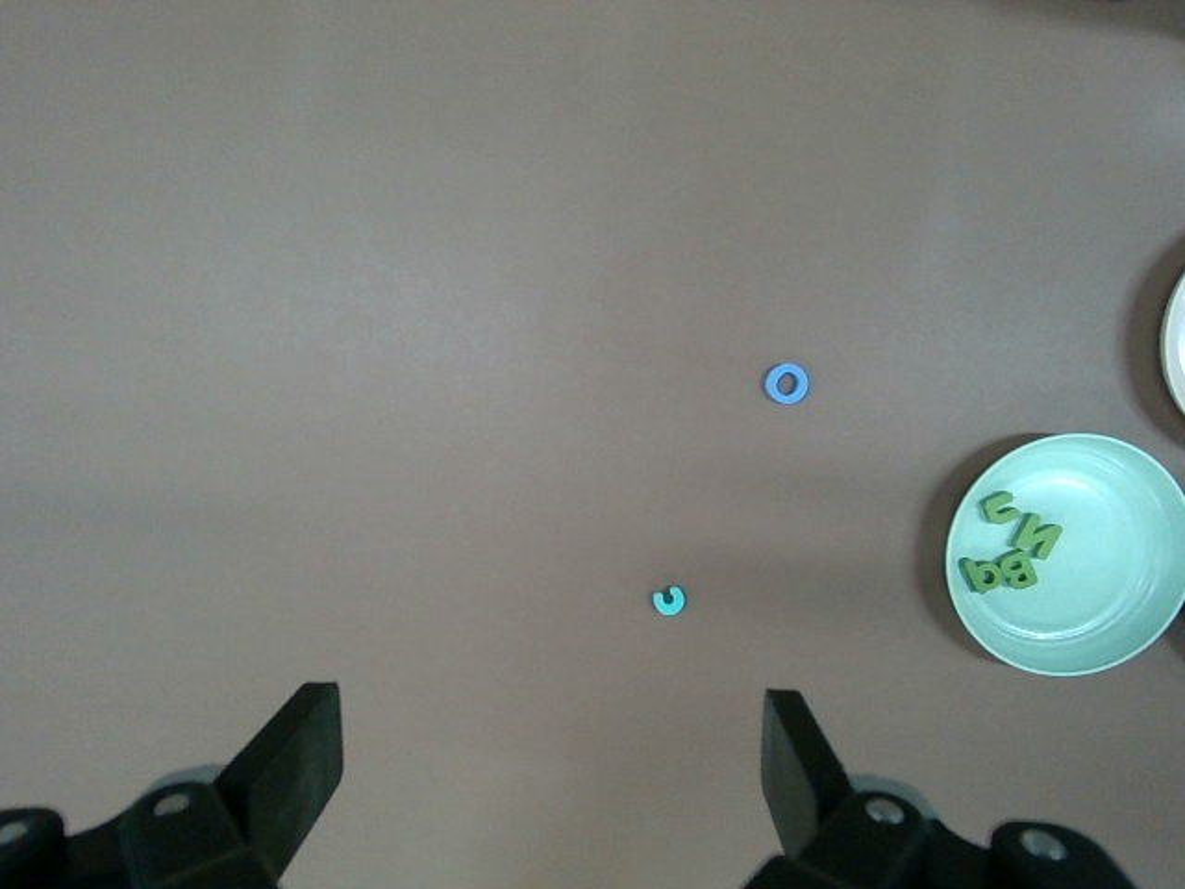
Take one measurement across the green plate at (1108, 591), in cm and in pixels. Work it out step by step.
Actual size ≈ 19.6 cm
Edges: (1065, 436), (1065, 675)
Size in pixels = 675 - 436 = 239 px
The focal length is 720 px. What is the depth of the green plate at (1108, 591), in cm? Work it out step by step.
Distance from the camera = focal length · actual size / size in pixels = 720 · 19.6 / 239 = 59.0 cm
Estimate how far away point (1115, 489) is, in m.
0.580
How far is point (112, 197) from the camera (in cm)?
58.3
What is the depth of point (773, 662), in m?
0.608
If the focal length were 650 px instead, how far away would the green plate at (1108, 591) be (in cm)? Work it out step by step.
Distance from the camera = focal length · actual size / size in pixels = 650 · 19.6 / 239 = 53.3 cm
